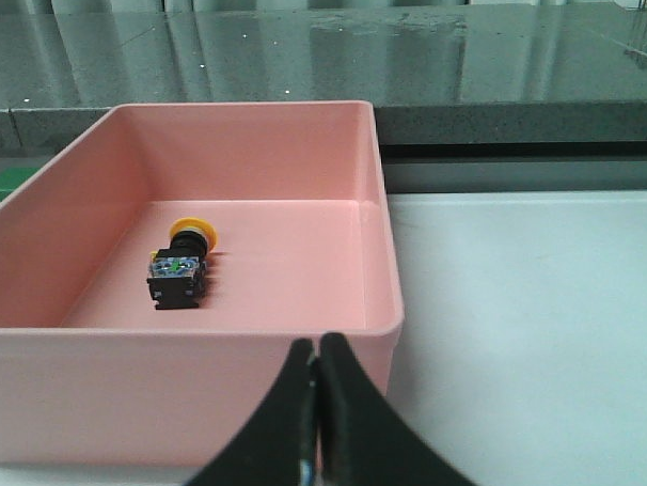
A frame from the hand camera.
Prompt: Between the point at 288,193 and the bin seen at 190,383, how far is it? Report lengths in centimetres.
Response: About 31.5 cm

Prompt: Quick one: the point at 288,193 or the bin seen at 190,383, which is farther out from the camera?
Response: The point at 288,193

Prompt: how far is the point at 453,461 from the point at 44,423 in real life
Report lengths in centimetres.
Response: About 20.5 cm

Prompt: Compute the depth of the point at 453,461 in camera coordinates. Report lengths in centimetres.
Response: About 27.8 cm

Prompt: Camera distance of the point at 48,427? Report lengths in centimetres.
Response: About 25.7 cm

